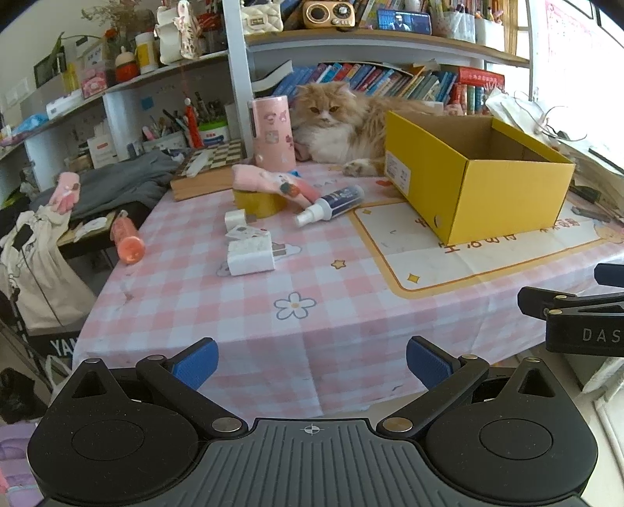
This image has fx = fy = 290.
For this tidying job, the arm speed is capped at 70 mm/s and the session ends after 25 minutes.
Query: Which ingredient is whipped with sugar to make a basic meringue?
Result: Egg whites
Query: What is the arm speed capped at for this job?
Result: The arm speed is capped at 70 mm/s.
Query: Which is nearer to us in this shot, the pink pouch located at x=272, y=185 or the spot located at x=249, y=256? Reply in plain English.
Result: The spot located at x=249, y=256 is in front.
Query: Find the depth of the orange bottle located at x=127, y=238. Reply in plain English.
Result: Close to 34.8 cm.
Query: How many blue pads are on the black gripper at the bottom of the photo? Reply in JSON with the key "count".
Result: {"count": 2}
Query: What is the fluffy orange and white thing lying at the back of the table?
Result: It is a long-haired cat.
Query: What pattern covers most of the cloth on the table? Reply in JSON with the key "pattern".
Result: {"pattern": "pink and white checks"}
